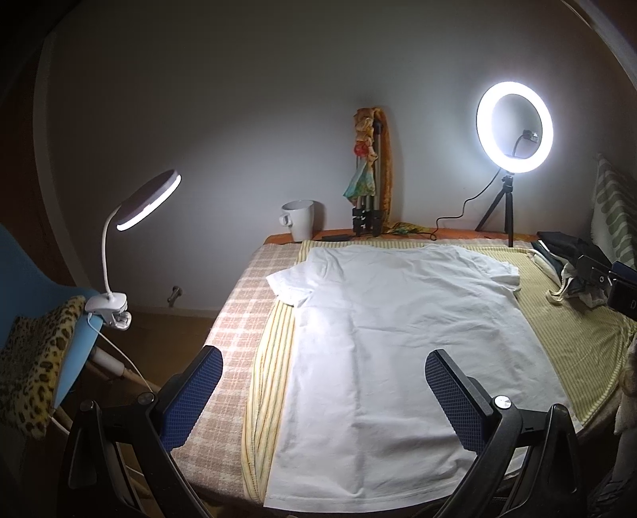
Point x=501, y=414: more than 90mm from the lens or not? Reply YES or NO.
NO.
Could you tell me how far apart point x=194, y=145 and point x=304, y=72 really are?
Estimated: 372mm.
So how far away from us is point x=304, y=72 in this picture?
Point x=304, y=72 sits about 460mm away.
